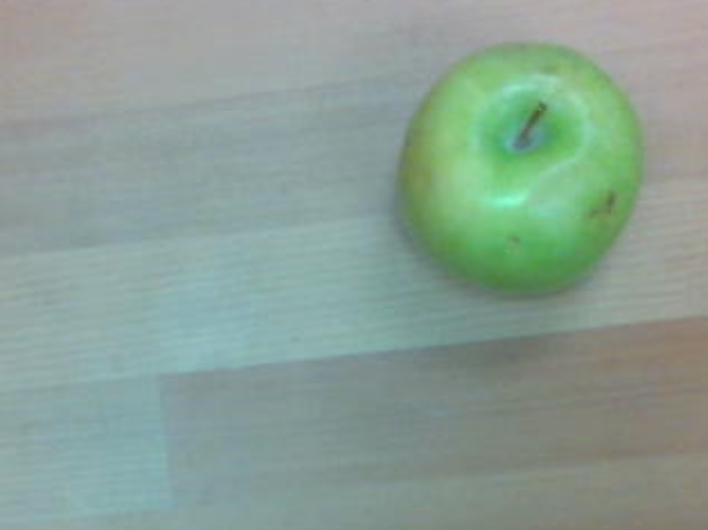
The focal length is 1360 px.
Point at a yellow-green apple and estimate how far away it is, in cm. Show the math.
Location: (519, 165)
Endpoints: (482, 286), (561, 48)
Span in pixels = sqrt((561 - 482)^2 + (286 - 48)^2) = 251 px
Physical span ≈ 6.9 cm
Depth = focal length * physical span / span in pixels = 1360 * 6.9 / 251 = 37.4 cm
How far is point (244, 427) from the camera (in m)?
0.421
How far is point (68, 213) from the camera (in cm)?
42.4
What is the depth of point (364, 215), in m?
0.421
